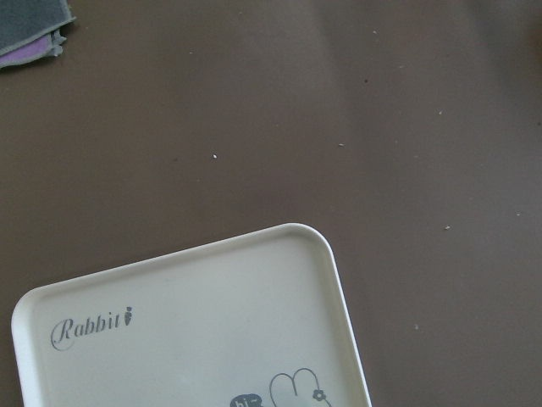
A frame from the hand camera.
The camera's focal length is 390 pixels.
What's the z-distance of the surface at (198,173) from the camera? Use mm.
362mm.
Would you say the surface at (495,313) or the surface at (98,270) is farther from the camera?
The farther one is the surface at (98,270).
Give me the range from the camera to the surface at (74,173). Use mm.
Roughly 382mm from the viewpoint.
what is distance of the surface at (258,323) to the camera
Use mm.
That's 341mm.
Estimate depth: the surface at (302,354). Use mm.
The depth is 332mm.
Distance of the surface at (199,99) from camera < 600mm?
Yep
